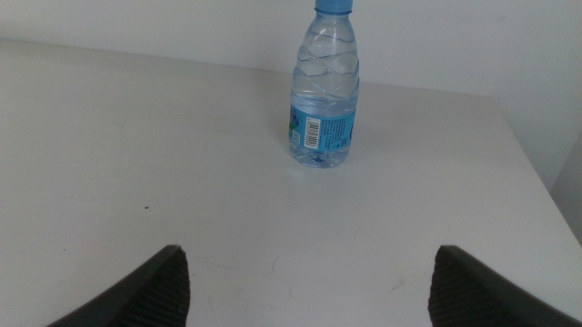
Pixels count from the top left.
1. Relative to the gripper, where exactly is the bottle: left/right, above/below, ahead/behind, in centimetres?
right 2.4, up 1.4 and forward 27.8
